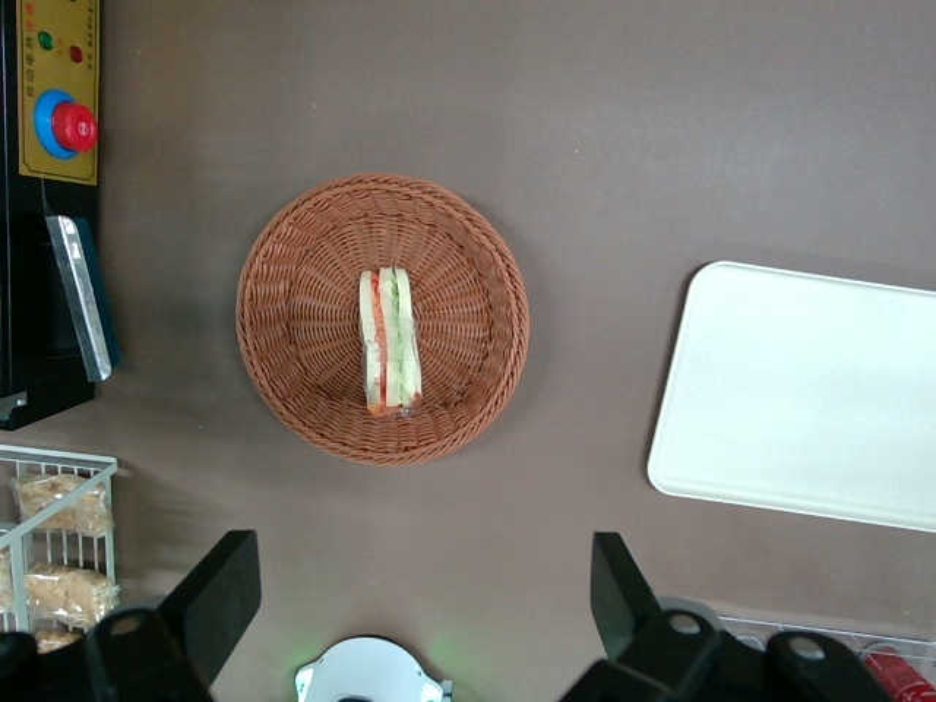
gripper-frame vertical shift to the sandwich: up by 0.6cm
the sandwich horizontal offset from tool tip: left by 6.3cm
forward distance from fingertips along the gripper's pointing direction to the sandwich: 37.7cm
